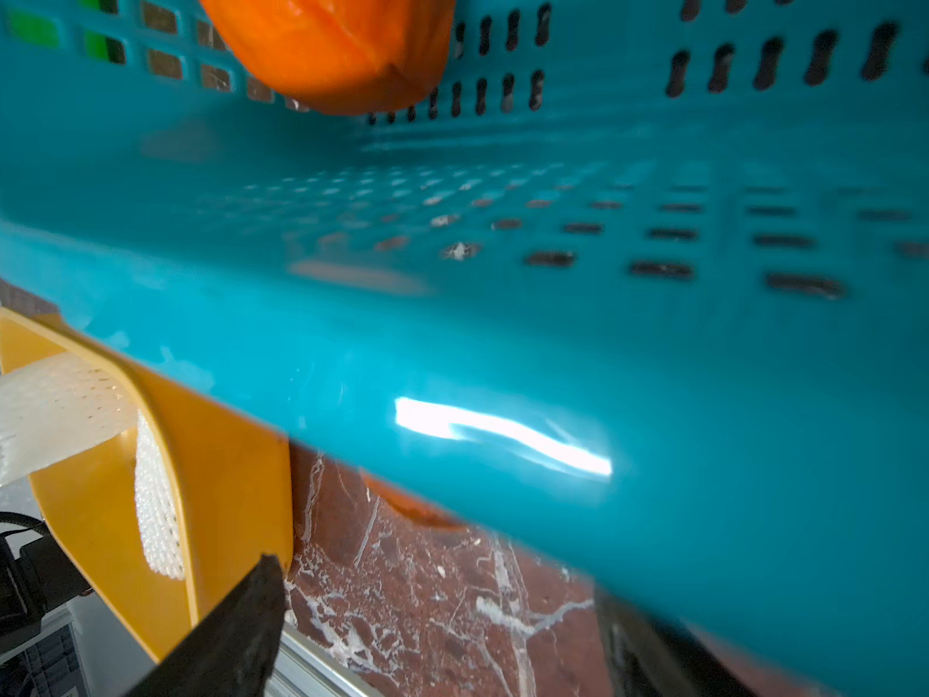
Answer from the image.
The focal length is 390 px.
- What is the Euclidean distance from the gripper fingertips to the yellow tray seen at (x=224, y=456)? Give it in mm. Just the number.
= 124
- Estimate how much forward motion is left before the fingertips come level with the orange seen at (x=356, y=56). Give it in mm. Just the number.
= 42
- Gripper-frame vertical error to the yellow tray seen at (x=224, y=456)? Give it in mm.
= down: 30
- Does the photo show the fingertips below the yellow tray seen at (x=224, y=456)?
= yes
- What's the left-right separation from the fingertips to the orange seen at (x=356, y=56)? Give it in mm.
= left: 18
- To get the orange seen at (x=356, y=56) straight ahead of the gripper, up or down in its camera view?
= up
